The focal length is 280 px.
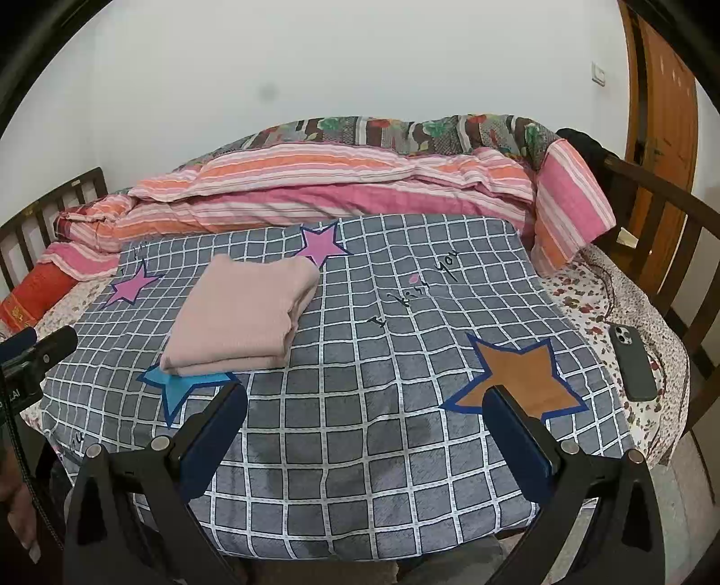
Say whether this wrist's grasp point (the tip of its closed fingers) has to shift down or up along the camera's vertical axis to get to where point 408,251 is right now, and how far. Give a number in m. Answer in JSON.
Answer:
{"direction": "up", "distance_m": 0.141}

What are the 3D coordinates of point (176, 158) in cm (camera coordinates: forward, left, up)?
(70.1, 66.1, 52.1)

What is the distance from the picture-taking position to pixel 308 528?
19.4cm

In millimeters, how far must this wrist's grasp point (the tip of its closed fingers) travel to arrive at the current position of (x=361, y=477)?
159

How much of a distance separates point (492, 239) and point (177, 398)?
1.982ft

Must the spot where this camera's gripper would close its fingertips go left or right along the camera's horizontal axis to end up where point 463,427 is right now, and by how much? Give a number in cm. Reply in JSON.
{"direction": "right", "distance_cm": 9.9}

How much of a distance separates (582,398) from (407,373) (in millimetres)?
230

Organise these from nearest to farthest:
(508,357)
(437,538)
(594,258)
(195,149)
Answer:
(437,538)
(508,357)
(594,258)
(195,149)

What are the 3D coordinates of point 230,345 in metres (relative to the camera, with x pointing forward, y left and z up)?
(0.287, 0.153, -0.043)

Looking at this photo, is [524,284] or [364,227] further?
[364,227]

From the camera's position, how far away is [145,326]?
1.213ft

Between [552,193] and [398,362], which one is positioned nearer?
[398,362]

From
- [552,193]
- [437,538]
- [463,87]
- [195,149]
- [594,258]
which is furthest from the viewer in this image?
[195,149]

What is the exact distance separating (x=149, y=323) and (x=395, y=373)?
421mm

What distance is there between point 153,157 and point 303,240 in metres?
0.802

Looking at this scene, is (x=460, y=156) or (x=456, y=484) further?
(x=460, y=156)

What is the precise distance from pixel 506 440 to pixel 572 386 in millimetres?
277

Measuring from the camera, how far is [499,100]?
1.849 feet

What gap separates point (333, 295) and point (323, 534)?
1.113 feet

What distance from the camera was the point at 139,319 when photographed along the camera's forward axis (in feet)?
1.252

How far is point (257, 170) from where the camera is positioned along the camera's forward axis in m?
0.539

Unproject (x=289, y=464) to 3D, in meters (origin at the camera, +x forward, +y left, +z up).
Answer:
(0.235, 0.075, -0.154)

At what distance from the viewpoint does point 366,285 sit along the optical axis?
1.521ft

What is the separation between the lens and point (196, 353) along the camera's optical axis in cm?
28.2

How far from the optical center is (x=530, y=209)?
0.545 m

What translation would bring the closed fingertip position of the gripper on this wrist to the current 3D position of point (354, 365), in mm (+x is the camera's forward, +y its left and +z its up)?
(185, 14, -30)

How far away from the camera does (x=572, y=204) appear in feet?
1.341
